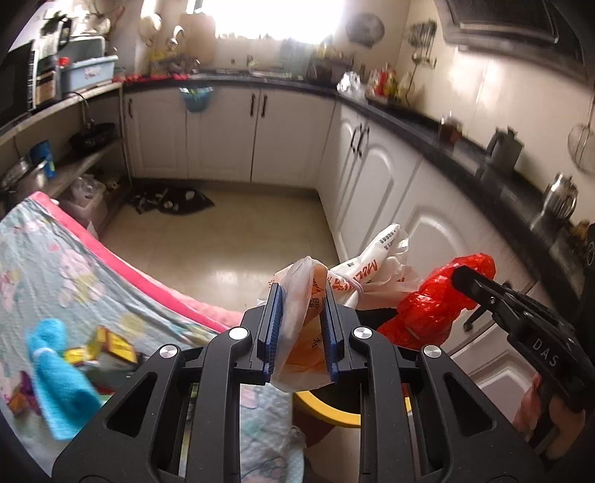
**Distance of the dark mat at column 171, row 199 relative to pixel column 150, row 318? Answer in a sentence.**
Pixel column 150, row 318 and the dark mat at column 171, row 199 are 124.8 centimeters apart.

